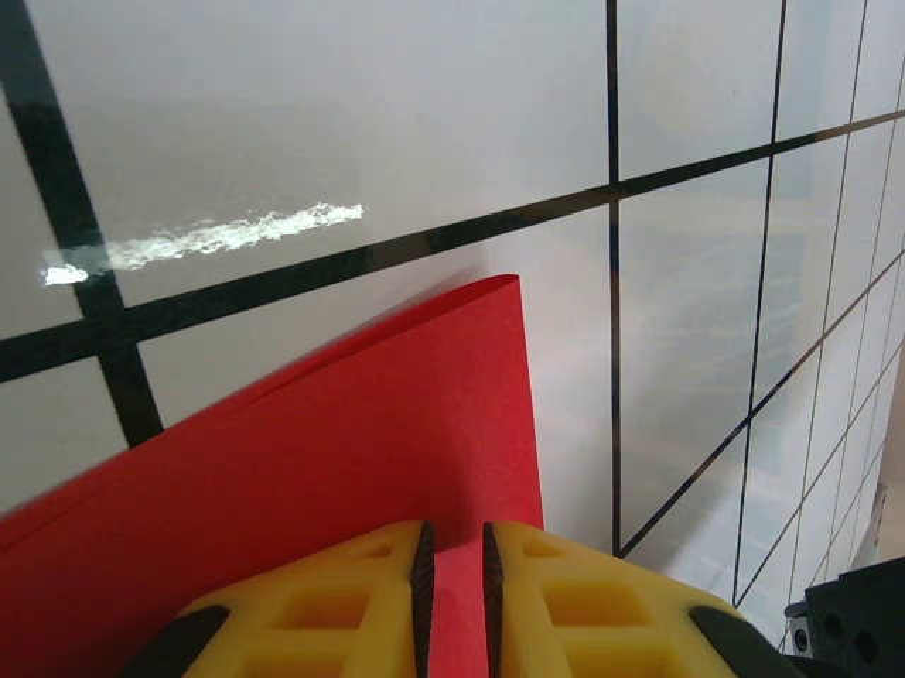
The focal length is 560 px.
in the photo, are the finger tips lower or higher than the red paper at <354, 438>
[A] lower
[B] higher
A
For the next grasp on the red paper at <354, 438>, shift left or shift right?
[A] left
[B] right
A
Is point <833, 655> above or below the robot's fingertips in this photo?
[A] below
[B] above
A
